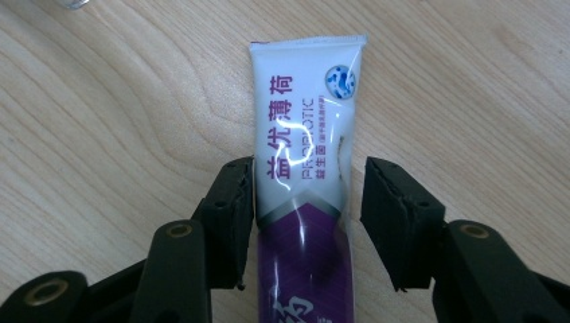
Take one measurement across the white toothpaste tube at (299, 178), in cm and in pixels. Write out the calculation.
Real size: about 2.9 cm
Endpoints: (256, 178), (350, 178)
Size in pixels = 350 - 256 = 94 px
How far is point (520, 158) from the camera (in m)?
0.12
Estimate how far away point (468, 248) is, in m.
0.06
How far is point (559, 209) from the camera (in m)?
0.12
